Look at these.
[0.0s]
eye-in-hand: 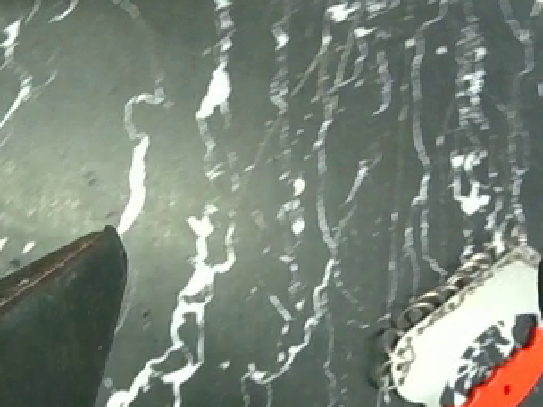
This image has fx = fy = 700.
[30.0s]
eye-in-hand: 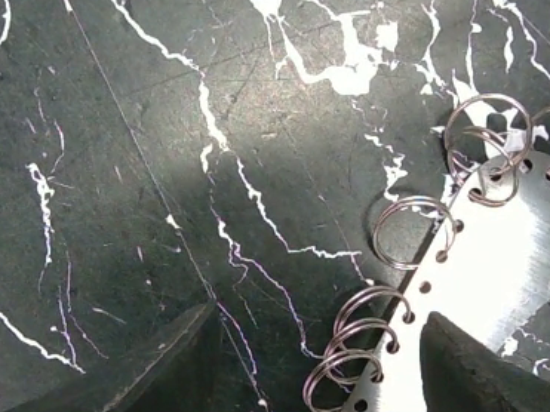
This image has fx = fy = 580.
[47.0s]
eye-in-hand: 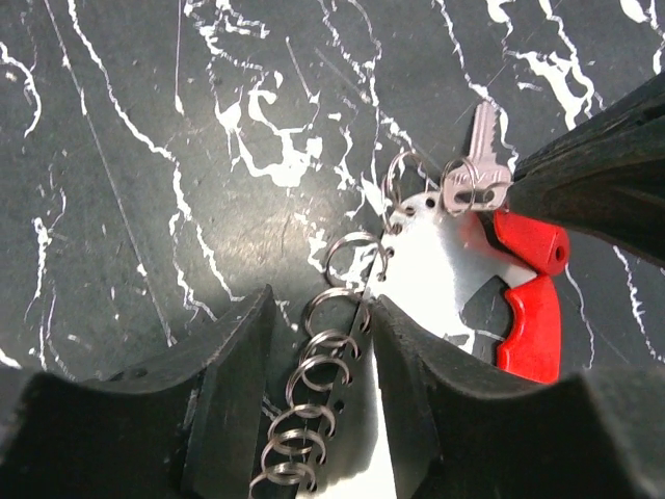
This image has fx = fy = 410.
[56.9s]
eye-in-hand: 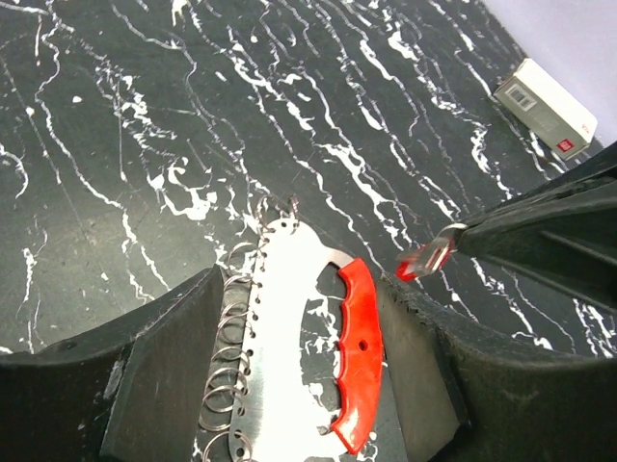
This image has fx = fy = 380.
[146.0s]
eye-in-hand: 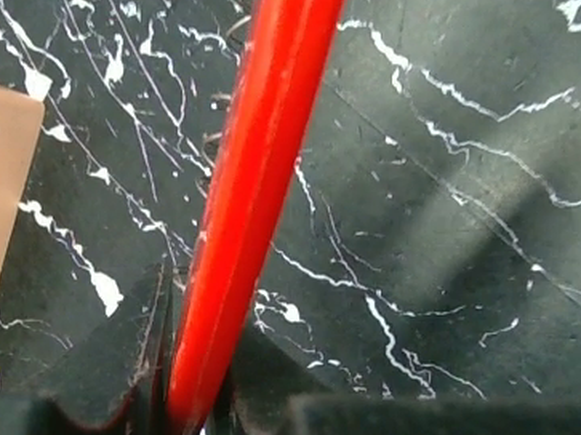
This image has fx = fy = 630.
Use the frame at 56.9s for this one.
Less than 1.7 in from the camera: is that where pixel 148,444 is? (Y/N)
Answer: N
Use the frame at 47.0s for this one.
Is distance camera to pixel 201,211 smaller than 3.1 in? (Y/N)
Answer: N
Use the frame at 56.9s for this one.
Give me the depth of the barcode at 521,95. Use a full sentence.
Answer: By my estimate, the barcode at 521,95 is 16.5 in from the camera.
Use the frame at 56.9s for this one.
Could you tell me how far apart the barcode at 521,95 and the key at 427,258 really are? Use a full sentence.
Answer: From the barcode at 521,95 to the key at 427,258 it is 12.9 in.
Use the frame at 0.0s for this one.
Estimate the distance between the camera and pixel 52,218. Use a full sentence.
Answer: The distance between the lens and pixel 52,218 is 12.7 in.
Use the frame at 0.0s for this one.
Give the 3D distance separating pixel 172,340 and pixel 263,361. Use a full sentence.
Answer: The vector from pixel 172,340 to pixel 263,361 has a length of 2.0 in.
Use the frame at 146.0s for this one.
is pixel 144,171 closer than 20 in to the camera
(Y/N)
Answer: Y
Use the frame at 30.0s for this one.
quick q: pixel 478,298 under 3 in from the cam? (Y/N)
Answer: N
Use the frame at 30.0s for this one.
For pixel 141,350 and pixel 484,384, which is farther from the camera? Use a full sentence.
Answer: Of pixel 141,350 and pixel 484,384, the one sitting further away is pixel 141,350.
